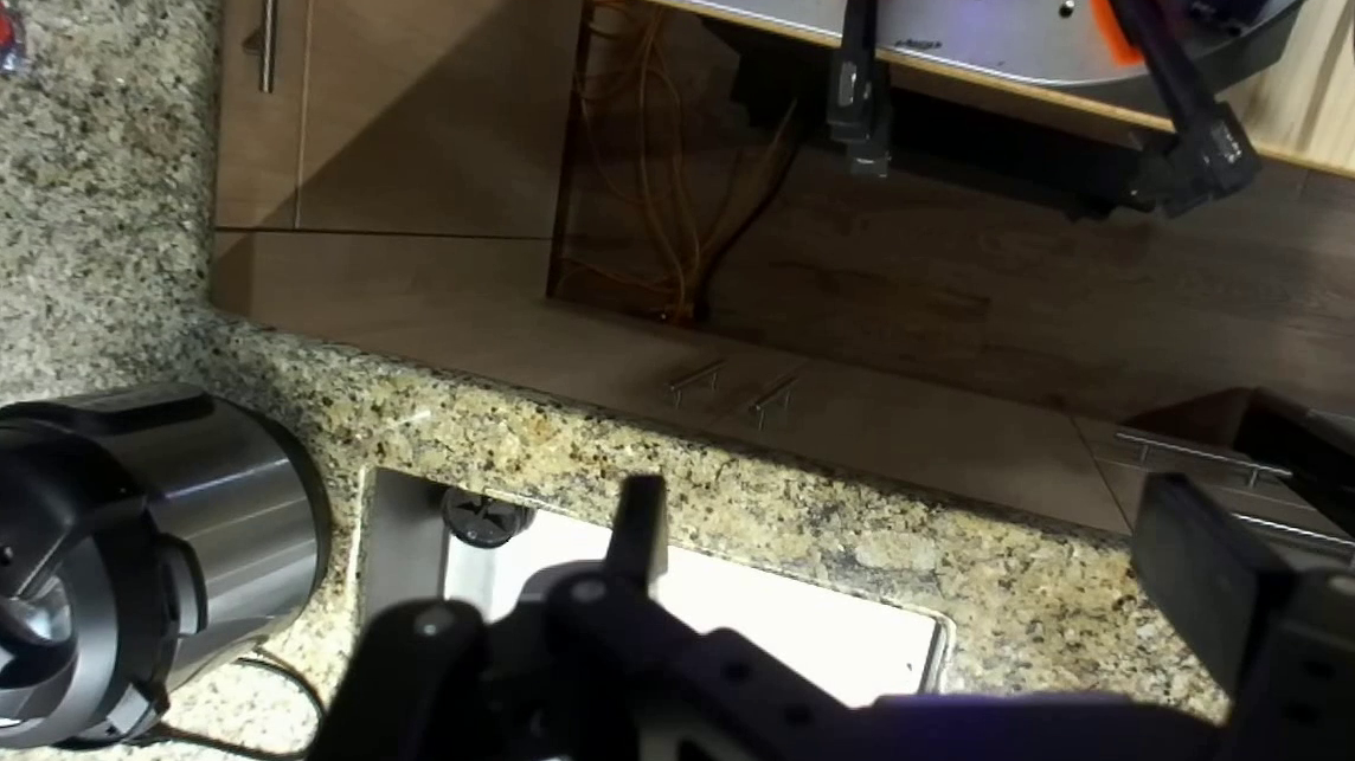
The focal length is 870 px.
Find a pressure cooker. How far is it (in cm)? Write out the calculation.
Position in the image: (218, 508)
Opposite edges: (156, 385), (156, 723)
Size in the image = 723 - 385 = 338 px
Actual size ≈ 26.2 cm
Distance = focal length * actual size / size in the image = 870 * 26.2 / 338 = 67.4 cm
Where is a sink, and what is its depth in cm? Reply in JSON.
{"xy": [809, 613], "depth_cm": 79.2}
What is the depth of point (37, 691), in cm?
56.7
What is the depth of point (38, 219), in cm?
77.2
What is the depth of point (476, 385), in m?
0.731
